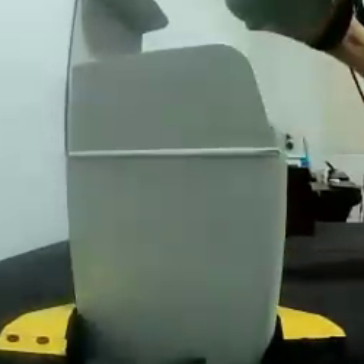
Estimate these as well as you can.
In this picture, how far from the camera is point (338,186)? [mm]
about 1253 millimeters
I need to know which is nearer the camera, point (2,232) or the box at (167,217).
the box at (167,217)
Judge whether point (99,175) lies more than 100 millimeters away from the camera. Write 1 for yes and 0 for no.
0
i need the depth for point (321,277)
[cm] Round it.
about 39 centimeters
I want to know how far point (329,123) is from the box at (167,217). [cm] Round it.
about 241 centimeters
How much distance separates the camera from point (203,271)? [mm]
about 82 millimeters
